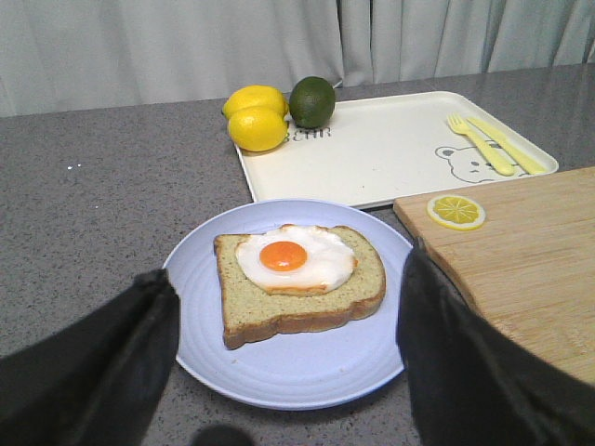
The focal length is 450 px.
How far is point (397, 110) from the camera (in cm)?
71.7
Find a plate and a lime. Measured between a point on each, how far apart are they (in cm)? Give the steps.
Plate: pixel (302, 371), depth: about 33.6 cm
Lime: pixel (312, 93), depth: about 62.9 cm
Gap in the image plane: about 27.5 cm
Depth gap = 62.9 - 33.6 = 29.3 cm
Distance = sqrt(gap in the image plane^2 + depth gap^2) = sqrt(27.5^2 + 29.3^2) = 40.2 cm
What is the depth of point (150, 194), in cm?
53.3
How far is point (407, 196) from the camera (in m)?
0.50
